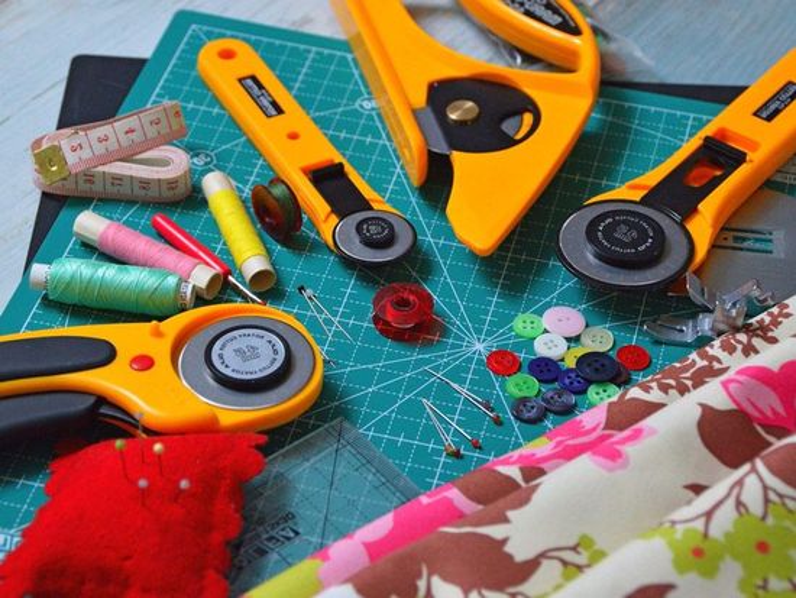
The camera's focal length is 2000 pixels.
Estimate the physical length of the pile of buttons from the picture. 0.066 metres.
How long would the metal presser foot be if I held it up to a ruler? around 0.052 metres
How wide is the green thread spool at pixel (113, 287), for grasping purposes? I'd say 0.019 metres.
